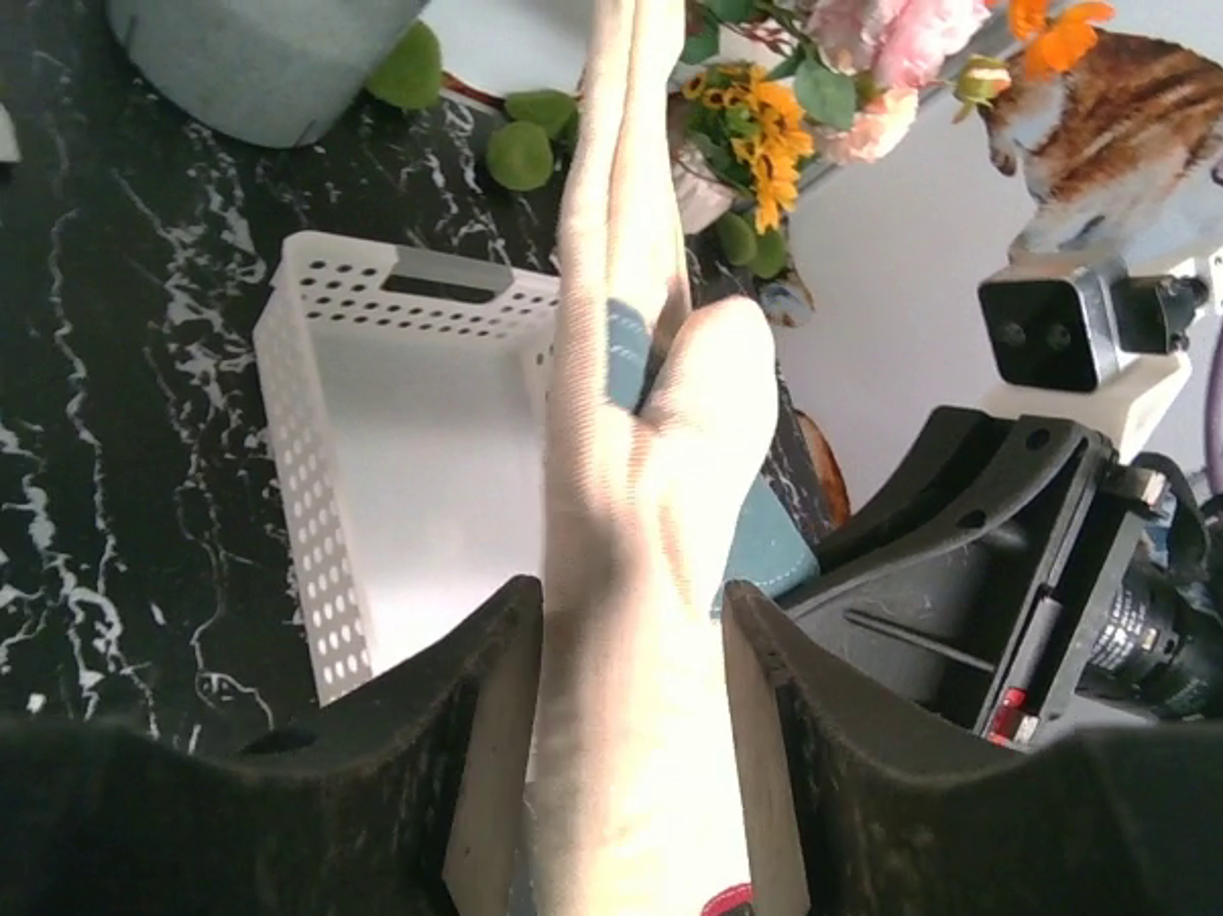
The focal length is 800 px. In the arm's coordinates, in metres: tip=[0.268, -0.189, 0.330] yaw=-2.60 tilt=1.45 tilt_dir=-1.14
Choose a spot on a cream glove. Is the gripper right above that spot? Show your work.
Cream glove: at (639, 843)
Spot straight below the gripper: (602, 608)
Error right in the image ≈ 0.023 m
Error up in the image ≈ -0.039 m
Image right, in the arm's axes = (cos(yaw), sin(yaw)) = (cos(-2.60), sin(-2.60)) = (-0.857, -0.516)
Image up, in the arm's axes = (-sin(yaw), cos(yaw)) = (0.516, -0.857)
Move = error right × image right + error up × image up = 0.023 × (-0.857, -0.516) + (-0.039) × (0.516, -0.857) = (-0.040, 0.022) m
Target = tip + move = (0.268, -0.189) + (-0.040, 0.022) = (0.228, -0.167) m
Distance to move = √((-0.040)² + 0.022²) = 0.046 m
Lined up (within 0.02 m)? 0.046 ≥ 0.02, so no
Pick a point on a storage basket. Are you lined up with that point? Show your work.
Storage basket: at (403, 357)
Spot straight below the gripper: (602, 608)
Error right in the image ≈ 0.068 m (measured parallel to the ground, though from here the point appears left of the landing spot)
Error up in the image ≈ 0.284 m
Image right, in the arm's axes = (cos(yaw), sin(yaw)) = (cos(-2.60), sin(-2.60)) = (-0.857, -0.516)
Image up, in the arm's axes = (-sin(yaw), cos(yaw)) = (0.516, -0.857)
Move = error right × image right + error up × image up = 0.068 × (-0.857, -0.516) + 0.284 × (0.516, -0.857) = (0.088, -0.278) m
Target = tip + move = (0.268, -0.189) + (0.088, -0.278) = (0.356, -0.467) m
Distance to move = √(0.088² + (-0.278)²) = 0.292 m
Lined up (within 0.02 m)? 0.292 ≥ 0.02, so no
